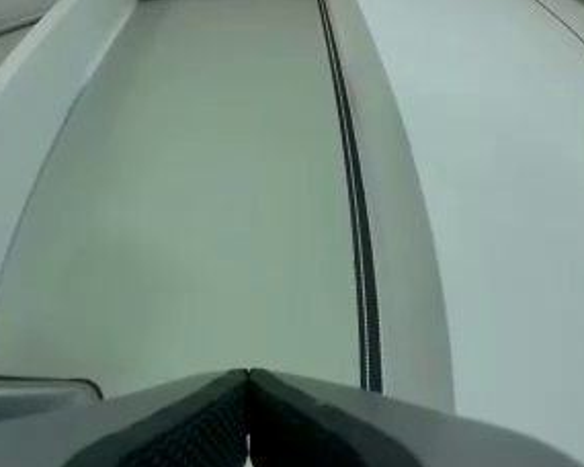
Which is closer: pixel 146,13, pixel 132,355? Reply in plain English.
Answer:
Between pixel 146,13 and pixel 132,355, the one that comes first in depth is pixel 132,355.
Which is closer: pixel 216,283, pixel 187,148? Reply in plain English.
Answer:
Between pixel 216,283 and pixel 187,148, the one that comes first in depth is pixel 216,283.
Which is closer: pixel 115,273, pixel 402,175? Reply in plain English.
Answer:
Between pixel 115,273 and pixel 402,175, the one that comes first in depth is pixel 402,175.
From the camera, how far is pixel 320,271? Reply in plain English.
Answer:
From the lens, pixel 320,271 is about 20.6 in away.
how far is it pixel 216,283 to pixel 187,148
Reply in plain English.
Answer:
The actual distance between pixel 216,283 and pixel 187,148 is close to 12.2 in.
